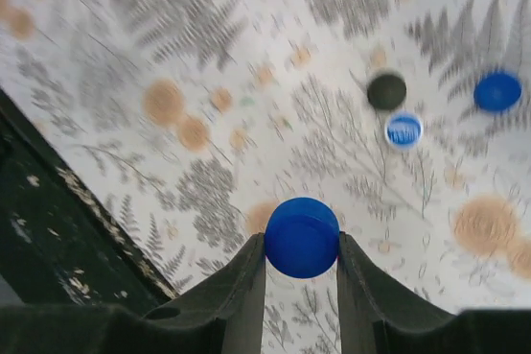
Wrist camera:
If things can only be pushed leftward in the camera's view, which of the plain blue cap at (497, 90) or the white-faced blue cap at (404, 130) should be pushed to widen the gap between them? The white-faced blue cap
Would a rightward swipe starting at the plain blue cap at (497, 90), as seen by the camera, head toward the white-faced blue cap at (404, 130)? No
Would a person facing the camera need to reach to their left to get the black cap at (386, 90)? Yes
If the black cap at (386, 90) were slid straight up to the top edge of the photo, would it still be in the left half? No
